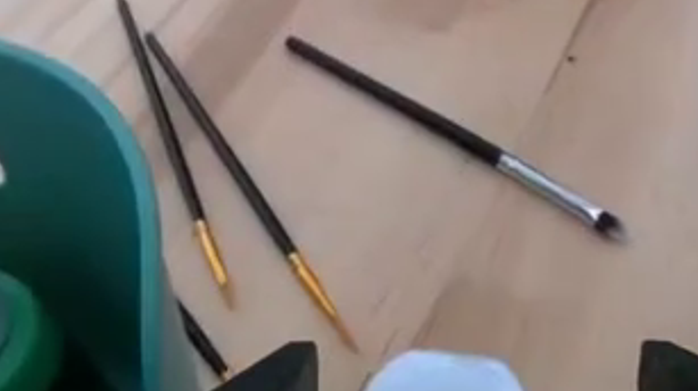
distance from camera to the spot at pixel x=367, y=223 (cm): 25.2
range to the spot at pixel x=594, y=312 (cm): 22.3
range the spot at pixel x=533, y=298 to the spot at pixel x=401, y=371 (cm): 12.6
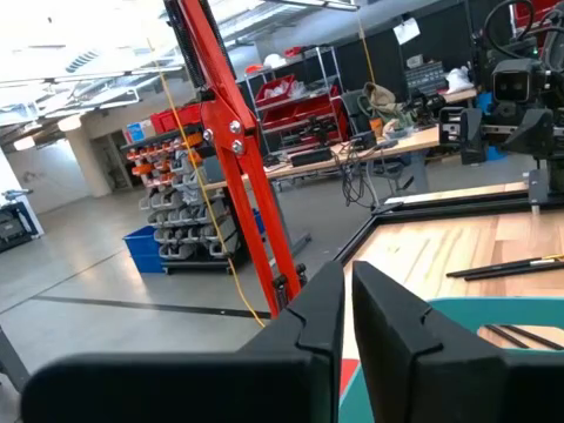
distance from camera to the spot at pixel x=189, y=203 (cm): 310.9
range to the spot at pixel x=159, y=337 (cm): 246.8
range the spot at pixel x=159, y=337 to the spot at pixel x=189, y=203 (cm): 107.5
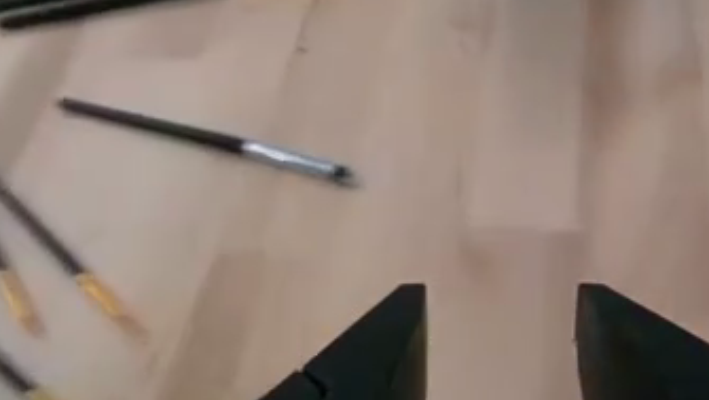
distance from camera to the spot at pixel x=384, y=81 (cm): 30.7
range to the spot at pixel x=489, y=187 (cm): 26.3
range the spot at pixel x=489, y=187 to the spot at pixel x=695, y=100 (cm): 9.4
